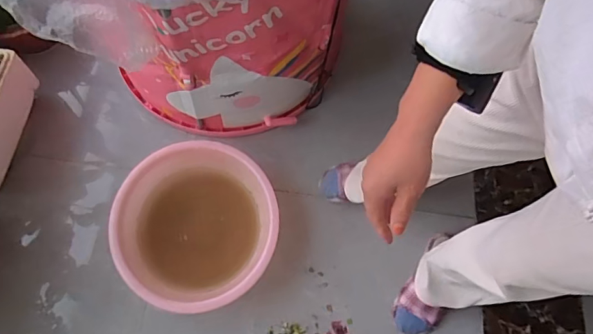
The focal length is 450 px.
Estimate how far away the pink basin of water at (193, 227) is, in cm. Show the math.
Opposite edges: (193, 140), (193, 314)
Physical size ~ 41.7 cm
Size in the image = 314 - 140 = 174 px
Depth = focal length * physical size / size in the image = 450 * 41.7 / 174 = 107.8 cm
